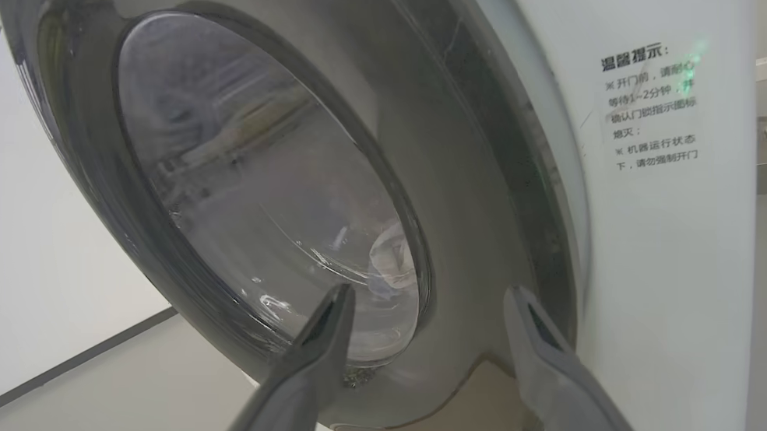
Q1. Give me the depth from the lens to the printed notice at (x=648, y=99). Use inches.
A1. The printed notice at (x=648, y=99) sits about 4.7 in away.

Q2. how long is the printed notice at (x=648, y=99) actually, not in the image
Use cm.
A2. I'd put the printed notice at (x=648, y=99) at 4.0 cm.

